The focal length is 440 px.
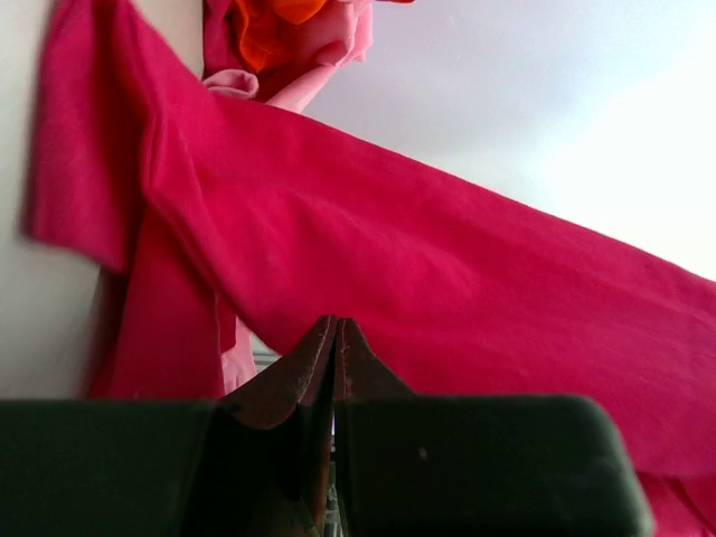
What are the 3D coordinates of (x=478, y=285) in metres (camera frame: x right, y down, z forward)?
(0.055, 0.005, 0.194)

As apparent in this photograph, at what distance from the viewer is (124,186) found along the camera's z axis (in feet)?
0.444

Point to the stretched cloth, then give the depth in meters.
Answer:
[449, 257], 0.195 meters

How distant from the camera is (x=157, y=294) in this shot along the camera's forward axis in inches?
5.48

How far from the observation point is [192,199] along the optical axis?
5.79 inches

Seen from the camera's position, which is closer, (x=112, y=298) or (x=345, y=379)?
(x=345, y=379)

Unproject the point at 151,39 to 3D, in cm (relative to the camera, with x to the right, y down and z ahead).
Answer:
(-6.4, -7.4, 13.7)

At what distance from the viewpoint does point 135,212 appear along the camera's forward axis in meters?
0.141

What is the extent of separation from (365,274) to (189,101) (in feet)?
0.323

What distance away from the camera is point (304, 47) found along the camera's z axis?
0.818 feet

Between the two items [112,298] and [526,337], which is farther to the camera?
[526,337]

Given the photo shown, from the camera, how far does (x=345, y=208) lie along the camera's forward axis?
19.2 centimetres

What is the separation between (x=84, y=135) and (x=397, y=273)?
11.4cm

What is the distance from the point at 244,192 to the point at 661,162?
1.900 ft

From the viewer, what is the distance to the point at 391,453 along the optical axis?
32 millimetres

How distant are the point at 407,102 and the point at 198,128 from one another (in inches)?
14.08

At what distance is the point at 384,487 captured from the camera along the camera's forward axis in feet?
0.102

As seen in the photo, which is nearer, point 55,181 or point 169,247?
point 55,181
